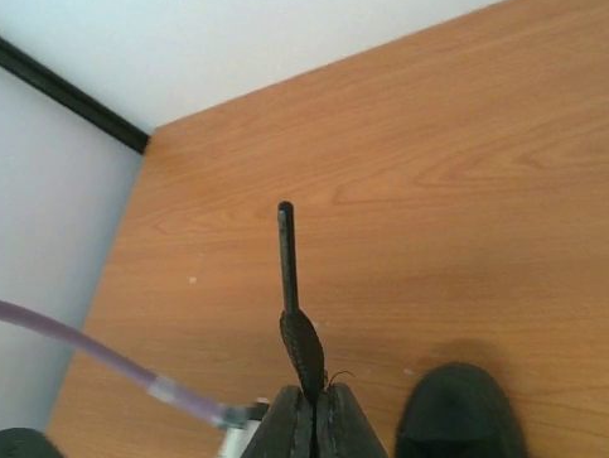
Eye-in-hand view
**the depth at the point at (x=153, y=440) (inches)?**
20.8 in

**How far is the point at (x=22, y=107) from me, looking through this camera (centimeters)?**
73.9 cm

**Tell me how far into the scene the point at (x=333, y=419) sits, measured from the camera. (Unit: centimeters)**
7.6 cm

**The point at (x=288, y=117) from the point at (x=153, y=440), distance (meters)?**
0.410 m

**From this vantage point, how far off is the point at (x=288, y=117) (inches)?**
24.9 in

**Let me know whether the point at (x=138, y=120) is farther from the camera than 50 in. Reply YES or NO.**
NO

